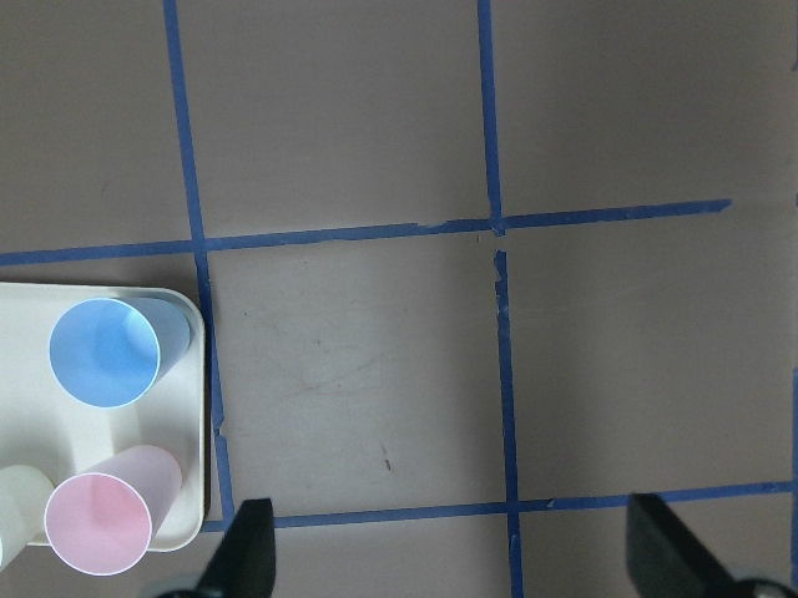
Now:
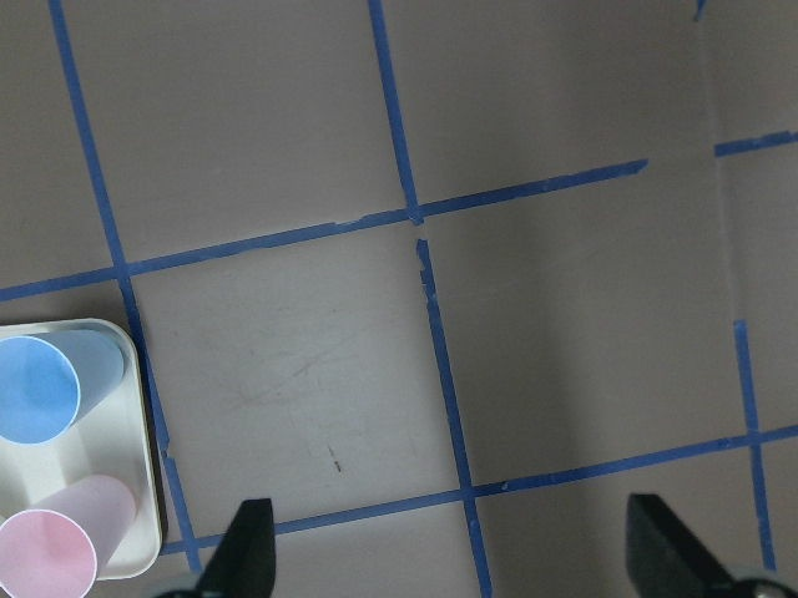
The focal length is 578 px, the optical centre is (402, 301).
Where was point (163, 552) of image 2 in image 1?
[204, 530]
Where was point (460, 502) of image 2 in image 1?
[504, 515]
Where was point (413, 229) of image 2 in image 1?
[494, 240]
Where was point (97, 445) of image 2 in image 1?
[151, 415]
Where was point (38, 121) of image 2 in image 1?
[138, 87]
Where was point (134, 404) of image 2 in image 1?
[194, 378]
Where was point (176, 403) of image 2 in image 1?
[235, 382]
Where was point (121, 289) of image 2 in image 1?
[196, 263]
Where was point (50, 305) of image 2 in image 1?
[123, 271]
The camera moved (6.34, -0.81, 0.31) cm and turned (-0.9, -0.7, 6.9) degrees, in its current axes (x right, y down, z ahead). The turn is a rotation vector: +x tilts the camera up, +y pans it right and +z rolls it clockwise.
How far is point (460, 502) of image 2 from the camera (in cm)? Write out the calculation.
In image 1: (504, 515)
Lens distortion: small
With the camera's turn undone = (504, 515) rotated by (0.9, 0.7, -6.9) degrees = (535, 491)
Parallax in x = 535 − 460 = 75 px
Pixels from centre = 535 − 402 = 133 px
Depth = (focal length × move right − pixels from centre × move ahead) ÷ parallax = (578 × 6.34 − 133 × 0.31) ÷ 75 = (3664.52 − 41.23) ÷ 75 = 3623.29 ÷ 75 = 48.3 cm
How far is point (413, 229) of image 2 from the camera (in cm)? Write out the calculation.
In image 1: (494, 240)
Lens distortion: small
With the camera's turn undone = (494, 240) rotated by (0.9, 0.7, -6.9) degrees = (493, 220)
Parallax in x = 493 − 413 = 80 px
Pixels from centre = 493 − 402 = 91 px
Depth = (focal length × move right − pixels from centre × move ahead) ÷ parallax = (578 × 6.34 − 91 × 0.31) ÷ 80 = (3664.52 − 28.21) ÷ 80 = 3636.31 ÷ 80 = 45.5 cm
